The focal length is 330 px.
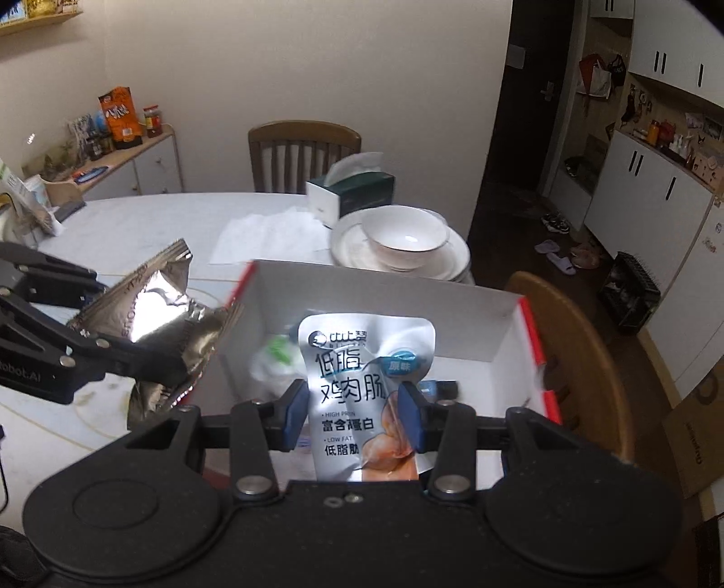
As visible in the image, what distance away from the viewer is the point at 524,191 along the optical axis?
2.720 meters

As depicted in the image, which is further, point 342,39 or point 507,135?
point 507,135

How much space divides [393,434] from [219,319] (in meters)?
0.105

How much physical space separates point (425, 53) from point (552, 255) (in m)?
1.613

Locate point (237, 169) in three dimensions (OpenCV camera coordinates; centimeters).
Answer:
(-49.0, -58.4, 126.9)

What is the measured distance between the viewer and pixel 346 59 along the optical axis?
0.952 m

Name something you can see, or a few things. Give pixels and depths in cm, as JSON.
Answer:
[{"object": "silver chicken-breast pouch", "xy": [362, 384], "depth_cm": 14.4}, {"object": "wooden chair", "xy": [574, 353], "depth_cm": 40.3}, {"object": "desk", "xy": [135, 230], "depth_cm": 57.0}]

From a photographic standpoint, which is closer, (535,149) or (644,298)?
(644,298)

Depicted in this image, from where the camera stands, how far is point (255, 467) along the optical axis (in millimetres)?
60

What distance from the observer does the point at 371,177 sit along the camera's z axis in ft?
1.888

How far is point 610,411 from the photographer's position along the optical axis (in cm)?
30.6

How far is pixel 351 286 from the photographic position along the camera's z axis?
13.18 inches

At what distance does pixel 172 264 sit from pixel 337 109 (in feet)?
3.826

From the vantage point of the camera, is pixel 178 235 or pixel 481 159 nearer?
pixel 178 235

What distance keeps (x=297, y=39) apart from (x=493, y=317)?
1171mm

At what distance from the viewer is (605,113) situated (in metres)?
1.679

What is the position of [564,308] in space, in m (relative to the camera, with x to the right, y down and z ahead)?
(0.308, -0.001, 0.428)

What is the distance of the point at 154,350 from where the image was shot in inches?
5.31
